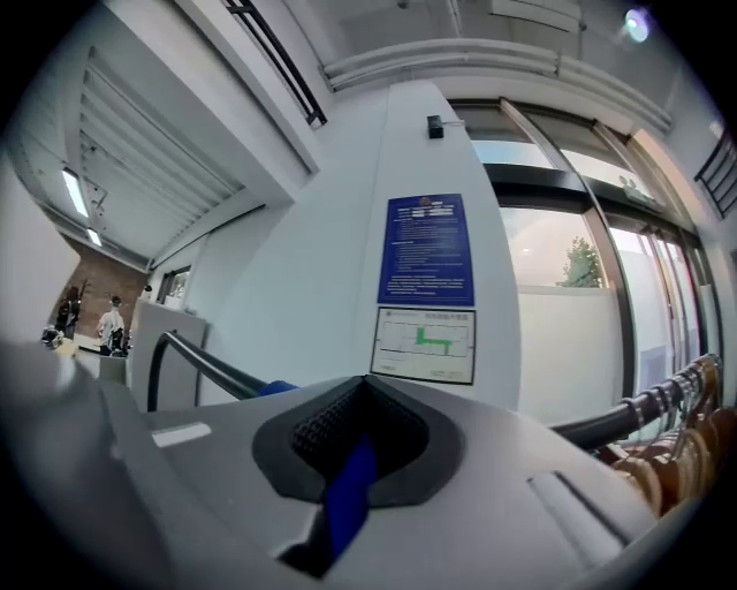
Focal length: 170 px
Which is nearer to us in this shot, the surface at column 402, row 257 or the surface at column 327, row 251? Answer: The surface at column 402, row 257, it seems.
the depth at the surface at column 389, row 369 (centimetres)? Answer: Estimated at 48.1 centimetres.
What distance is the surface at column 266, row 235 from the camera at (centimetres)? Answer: 94.4 centimetres, roughly.
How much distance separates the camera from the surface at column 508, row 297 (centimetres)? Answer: Estimated at 43.4 centimetres.
